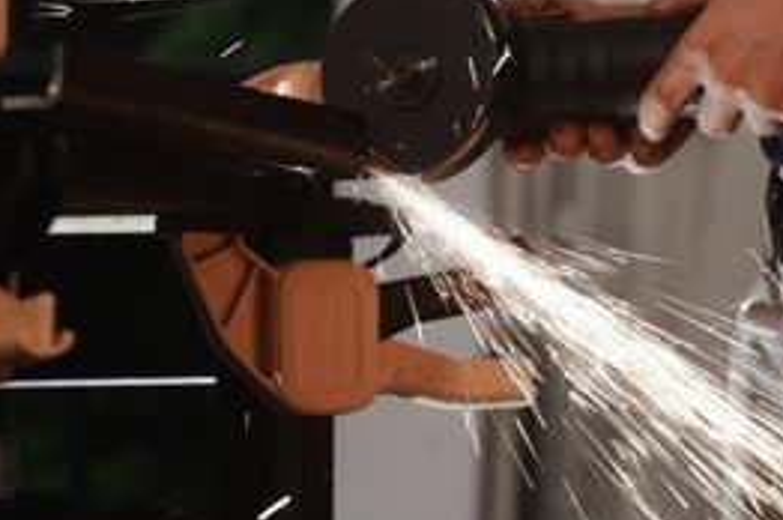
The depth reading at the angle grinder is 1.52 m.
